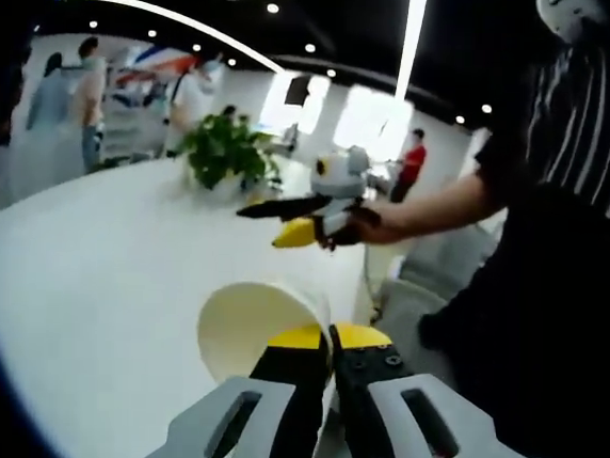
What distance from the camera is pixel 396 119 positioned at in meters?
4.619

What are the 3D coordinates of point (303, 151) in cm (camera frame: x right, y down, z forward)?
(-5.8, -193.1, 542.2)

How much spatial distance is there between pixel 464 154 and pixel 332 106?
3.504 meters

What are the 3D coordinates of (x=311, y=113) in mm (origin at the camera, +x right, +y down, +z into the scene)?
(130, -2859, 5134)

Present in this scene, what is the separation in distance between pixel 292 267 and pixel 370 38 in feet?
12.853

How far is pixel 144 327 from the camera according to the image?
0.962 feet

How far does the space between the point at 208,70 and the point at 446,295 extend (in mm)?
2195

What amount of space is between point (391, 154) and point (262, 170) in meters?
4.889

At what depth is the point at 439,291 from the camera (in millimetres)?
1150

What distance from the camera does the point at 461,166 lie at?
442.7 centimetres

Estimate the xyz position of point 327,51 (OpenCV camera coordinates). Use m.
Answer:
(0.383, -3.625, 3.596)

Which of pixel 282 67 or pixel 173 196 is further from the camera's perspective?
pixel 282 67

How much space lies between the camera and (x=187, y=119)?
125.6cm

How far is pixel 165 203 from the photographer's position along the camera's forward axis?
2.250 ft

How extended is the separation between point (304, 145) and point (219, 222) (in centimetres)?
513.1

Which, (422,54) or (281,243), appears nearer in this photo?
(281,243)

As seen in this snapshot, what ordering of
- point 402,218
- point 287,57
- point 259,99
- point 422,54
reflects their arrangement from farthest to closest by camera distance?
point 259,99 > point 287,57 > point 422,54 > point 402,218

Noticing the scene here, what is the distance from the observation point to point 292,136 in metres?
2.424

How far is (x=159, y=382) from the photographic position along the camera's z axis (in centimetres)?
22.3

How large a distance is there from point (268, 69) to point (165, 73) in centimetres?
269.0

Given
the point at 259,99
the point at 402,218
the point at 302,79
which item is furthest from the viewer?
the point at 259,99

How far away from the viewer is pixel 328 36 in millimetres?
2945

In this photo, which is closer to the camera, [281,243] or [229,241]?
[281,243]
